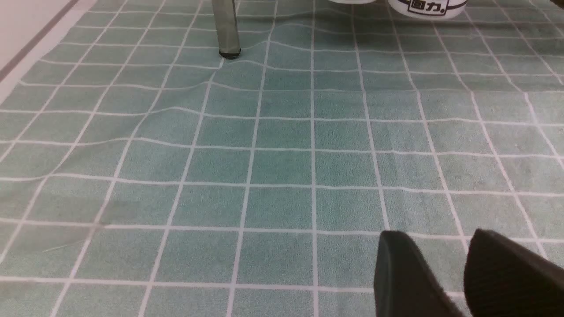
So is the shelf leg at pixel column 225, row 28 further from the camera than 20 centimeters, would you say?
Yes
If I'm looking through this camera, how far away is point column 186, row 65? Use cm. Reply in plain English.
Relative to the camera, point column 186, row 65 sits at a depth of 40.4 centimeters.
Report the depth value at point column 443, row 273. Use cm. Reply in plain English.
The depth of point column 443, row 273 is 24.0 centimeters.
In terms of distance to the camera, which is greater: point column 315, row 100 or point column 63, row 167? Reply in plain English.
Between point column 315, row 100 and point column 63, row 167, the greater distance from the camera belongs to point column 315, row 100.
Is point column 507, row 120 nearer the camera than point column 194, row 56, or is it the reverse? Reply in plain English.
Measured from the camera, the closer of point column 507, row 120 and point column 194, row 56 is point column 507, row 120.
